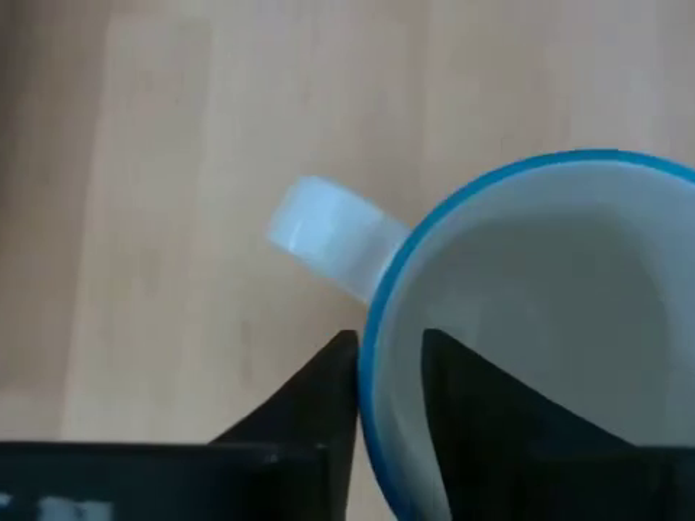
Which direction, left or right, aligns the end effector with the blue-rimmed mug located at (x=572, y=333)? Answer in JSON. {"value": "right"}
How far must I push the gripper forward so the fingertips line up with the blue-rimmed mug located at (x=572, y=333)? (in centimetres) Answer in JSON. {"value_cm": 2.6}
